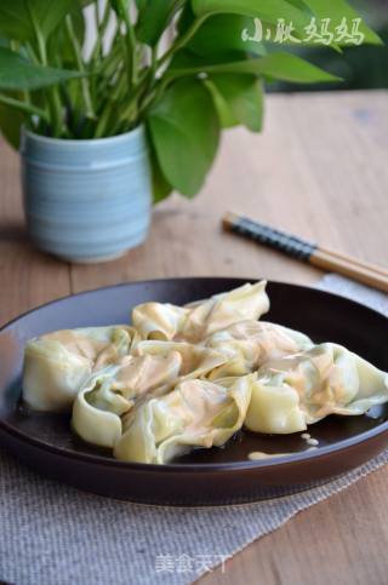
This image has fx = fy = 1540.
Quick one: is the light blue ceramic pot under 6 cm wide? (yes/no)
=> No
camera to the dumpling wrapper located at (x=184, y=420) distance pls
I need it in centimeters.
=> 72.8 cm
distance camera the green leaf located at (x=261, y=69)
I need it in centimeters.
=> 91.5 cm
